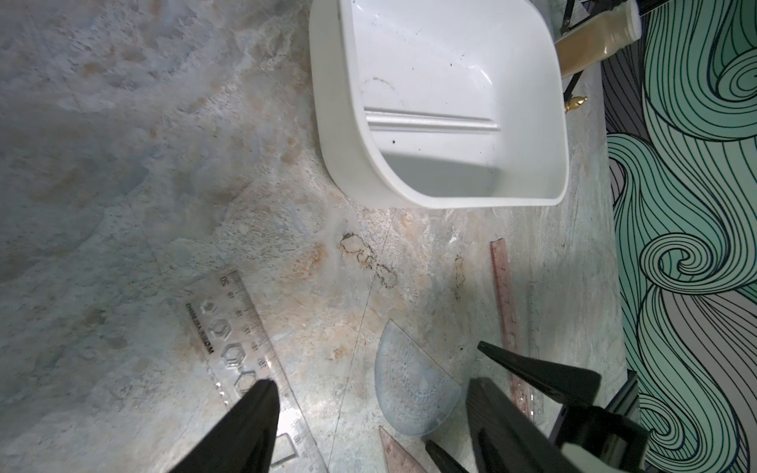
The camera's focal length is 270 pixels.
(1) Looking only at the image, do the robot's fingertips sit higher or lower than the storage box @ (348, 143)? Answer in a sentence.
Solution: In the image, the robot's fingertips appear lower than the storage box @ (348, 143).
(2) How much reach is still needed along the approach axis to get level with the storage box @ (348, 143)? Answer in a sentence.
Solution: Only counting the approach direction, the storage box @ (348, 143) is forward of the fingertip plane by 7.8 cm.
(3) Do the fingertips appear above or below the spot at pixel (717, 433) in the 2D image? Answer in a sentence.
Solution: The fingertips appear above the spot at pixel (717, 433) in the 2D image.
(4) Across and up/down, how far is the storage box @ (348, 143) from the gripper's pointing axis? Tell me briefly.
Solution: The gripper should go 1.3 cm left and 6.9 cm up.
